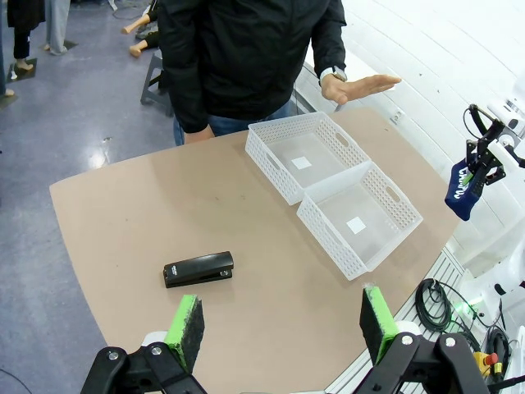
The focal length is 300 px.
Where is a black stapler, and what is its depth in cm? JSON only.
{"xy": [212, 267], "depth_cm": 47.0}
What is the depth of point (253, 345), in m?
0.465
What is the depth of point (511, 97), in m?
1.218
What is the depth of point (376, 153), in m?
0.959
